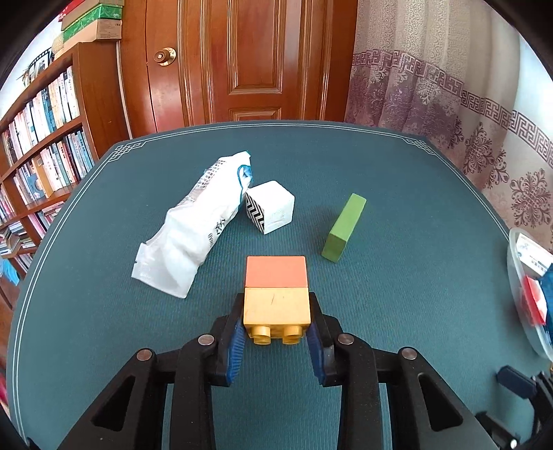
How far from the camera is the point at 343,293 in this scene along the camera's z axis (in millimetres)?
152

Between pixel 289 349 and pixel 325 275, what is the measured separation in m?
0.06

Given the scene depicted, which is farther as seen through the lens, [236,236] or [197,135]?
[197,135]

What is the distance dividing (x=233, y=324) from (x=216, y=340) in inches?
0.46

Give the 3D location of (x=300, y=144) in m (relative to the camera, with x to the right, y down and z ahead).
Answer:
(0.035, -0.153, 0.305)

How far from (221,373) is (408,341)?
134 mm

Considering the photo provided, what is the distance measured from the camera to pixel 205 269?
16.0cm

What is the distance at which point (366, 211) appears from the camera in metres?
0.21

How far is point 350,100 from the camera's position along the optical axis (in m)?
0.58

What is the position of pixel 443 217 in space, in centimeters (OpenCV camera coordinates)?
(21.8, -3.4, 21.7)

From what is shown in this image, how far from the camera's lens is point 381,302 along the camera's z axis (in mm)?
146

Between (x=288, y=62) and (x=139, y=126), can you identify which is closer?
(x=288, y=62)

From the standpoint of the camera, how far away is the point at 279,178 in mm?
242

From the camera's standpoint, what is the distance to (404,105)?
1.173 feet

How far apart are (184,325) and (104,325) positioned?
7.6 cm

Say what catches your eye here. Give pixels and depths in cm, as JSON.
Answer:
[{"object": "teal table", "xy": [397, 207], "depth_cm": 22.0}, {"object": "white packet", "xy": [194, 228], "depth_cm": 13.1}, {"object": "green domino block", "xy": [343, 227], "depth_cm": 15.4}]

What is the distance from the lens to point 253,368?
0.377ft

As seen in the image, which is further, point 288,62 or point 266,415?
point 288,62
